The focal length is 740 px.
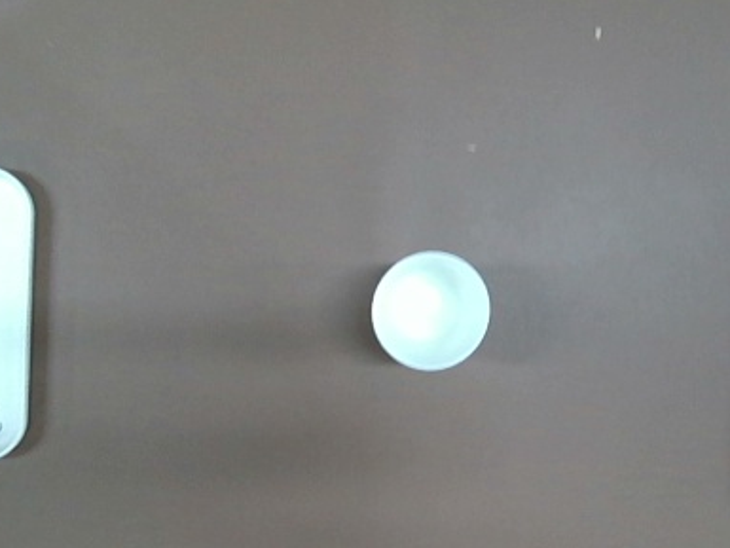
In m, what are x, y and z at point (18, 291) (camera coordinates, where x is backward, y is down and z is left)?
(-0.575, 0.014, 0.259)

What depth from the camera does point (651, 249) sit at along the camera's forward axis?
0.546m

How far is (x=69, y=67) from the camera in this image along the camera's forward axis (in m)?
0.577

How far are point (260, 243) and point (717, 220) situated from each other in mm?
348

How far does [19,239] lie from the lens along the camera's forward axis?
1.884 ft

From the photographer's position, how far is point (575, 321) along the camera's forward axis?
550 millimetres

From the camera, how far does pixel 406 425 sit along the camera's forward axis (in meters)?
0.558

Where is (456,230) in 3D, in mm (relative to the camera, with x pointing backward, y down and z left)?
(-557, -32, -69)

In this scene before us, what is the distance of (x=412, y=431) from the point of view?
0.557 meters

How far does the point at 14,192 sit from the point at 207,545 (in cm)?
30.3

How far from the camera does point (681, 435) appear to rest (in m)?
0.542

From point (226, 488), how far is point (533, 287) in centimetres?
28.3

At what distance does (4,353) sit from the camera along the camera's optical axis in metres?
0.576

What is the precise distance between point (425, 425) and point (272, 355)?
129 mm

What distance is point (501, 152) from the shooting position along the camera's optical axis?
1.821 feet

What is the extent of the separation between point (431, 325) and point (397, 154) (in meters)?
0.131

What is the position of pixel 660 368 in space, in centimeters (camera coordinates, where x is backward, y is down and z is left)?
(-54.4, 7.3, -22.8)

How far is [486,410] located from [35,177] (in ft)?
1.254
